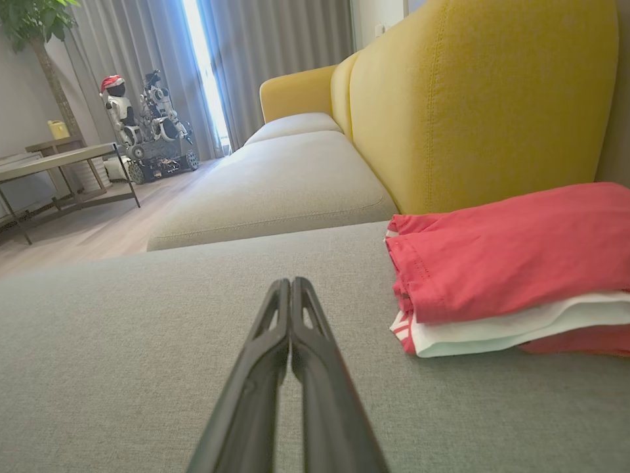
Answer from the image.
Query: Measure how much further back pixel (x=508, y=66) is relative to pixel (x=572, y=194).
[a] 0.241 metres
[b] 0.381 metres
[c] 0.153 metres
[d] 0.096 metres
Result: a
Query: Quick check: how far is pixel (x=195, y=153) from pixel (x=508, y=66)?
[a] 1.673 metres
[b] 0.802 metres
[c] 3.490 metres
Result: c
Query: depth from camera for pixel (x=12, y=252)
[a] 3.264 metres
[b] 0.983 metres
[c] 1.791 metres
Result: c
